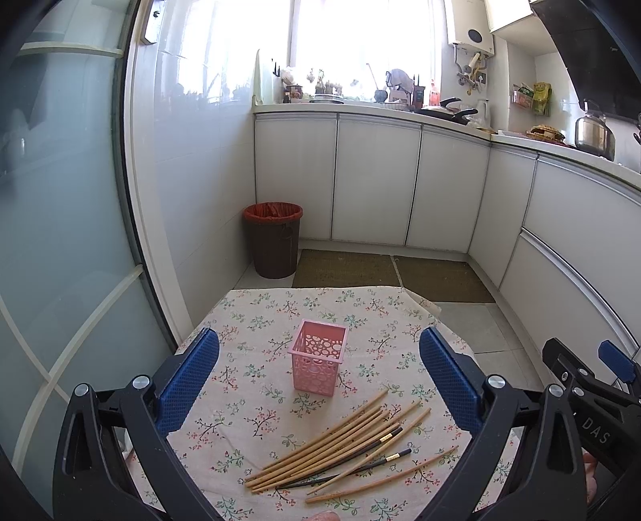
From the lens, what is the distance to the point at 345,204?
1.21 metres

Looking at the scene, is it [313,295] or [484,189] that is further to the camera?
[484,189]

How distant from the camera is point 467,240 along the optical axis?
48.46 inches

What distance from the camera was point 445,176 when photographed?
1.07 m

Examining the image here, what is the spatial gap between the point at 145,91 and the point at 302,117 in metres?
0.88

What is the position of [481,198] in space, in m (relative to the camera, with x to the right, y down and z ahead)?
(0.869, -0.343, 1.096)

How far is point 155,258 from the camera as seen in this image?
36.9 centimetres

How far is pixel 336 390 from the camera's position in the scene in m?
0.38

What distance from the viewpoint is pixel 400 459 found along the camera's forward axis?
10.19 inches

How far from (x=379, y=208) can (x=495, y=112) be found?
1184 mm

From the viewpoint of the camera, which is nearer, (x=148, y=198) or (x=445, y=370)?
(x=445, y=370)

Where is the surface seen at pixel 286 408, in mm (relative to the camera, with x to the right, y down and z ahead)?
(-54, 232, 341)

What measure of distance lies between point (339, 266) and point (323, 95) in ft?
3.71

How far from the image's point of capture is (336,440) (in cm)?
29.3

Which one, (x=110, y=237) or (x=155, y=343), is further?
(x=155, y=343)

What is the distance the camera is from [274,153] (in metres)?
1.10

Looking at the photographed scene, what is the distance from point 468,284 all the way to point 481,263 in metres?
0.14

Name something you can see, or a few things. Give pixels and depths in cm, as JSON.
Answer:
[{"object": "chopsticks", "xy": [345, 449], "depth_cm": 27.8}, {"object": "brown bin", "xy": [274, 241], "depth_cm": 102.8}, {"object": "white cabinets", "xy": [377, 180], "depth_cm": 112.8}, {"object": "pink perforated basket", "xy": [319, 356], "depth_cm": 32.2}]
